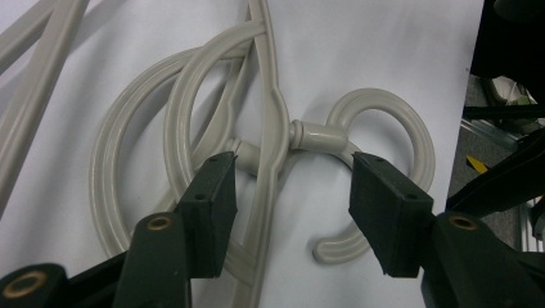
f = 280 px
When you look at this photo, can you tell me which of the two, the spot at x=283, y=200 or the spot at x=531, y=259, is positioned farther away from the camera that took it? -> The spot at x=283, y=200.
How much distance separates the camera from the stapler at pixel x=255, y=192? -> Not in the image.
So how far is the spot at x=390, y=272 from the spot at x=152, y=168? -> 10 cm.
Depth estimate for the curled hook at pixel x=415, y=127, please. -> 15 cm.
